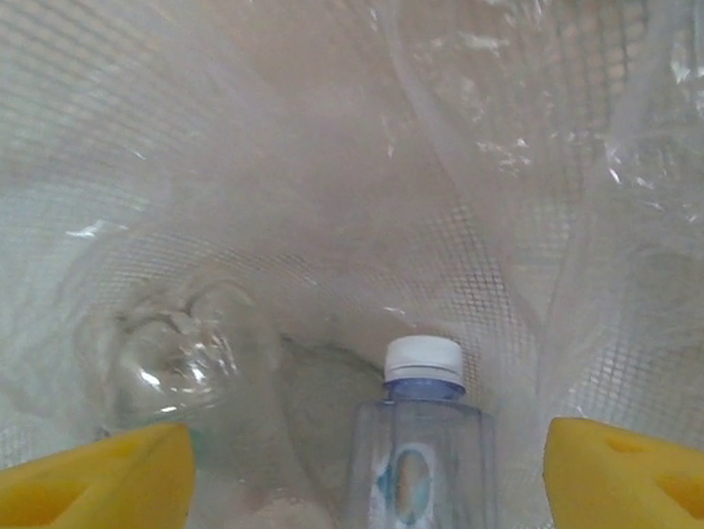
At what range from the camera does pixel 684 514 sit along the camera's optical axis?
0.060m

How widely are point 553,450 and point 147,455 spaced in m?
0.065

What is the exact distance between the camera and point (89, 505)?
0.065m

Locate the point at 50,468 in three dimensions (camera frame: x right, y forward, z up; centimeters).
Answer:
(-4.1, 7.3, -2.8)

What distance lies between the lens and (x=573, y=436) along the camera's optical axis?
0.083m

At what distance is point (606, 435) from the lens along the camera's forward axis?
81 millimetres

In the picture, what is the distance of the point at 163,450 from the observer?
8.3cm

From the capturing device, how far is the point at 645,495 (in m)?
0.065

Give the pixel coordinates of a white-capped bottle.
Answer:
(418, 505)

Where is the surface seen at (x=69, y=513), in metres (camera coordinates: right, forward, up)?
(-0.033, 0.063, -0.029)

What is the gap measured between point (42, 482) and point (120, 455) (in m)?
0.010

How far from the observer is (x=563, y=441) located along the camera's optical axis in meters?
0.086

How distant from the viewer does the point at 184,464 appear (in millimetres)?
92
